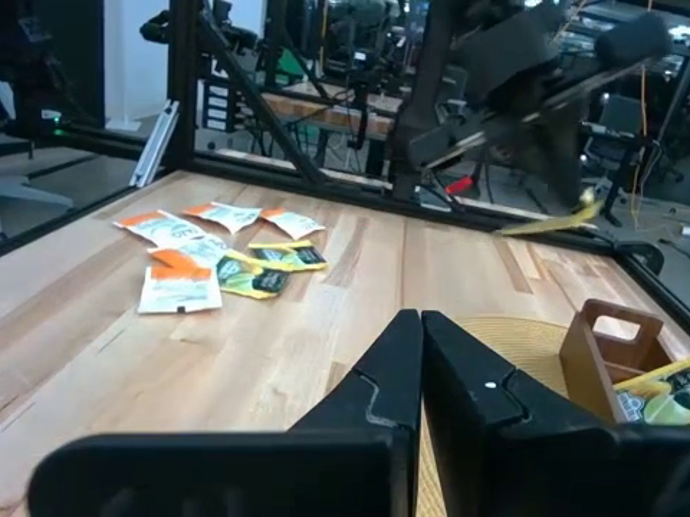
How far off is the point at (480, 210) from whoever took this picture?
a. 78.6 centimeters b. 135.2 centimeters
a.
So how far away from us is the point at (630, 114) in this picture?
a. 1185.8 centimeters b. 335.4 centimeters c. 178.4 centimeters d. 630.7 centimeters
b.
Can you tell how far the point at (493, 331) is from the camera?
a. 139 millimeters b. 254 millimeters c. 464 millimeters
c.
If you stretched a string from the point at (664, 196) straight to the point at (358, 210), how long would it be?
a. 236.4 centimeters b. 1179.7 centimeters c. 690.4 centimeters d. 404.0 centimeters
d.
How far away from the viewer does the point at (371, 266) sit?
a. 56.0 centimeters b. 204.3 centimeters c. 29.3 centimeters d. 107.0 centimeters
a.
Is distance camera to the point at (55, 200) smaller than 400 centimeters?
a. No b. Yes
b.
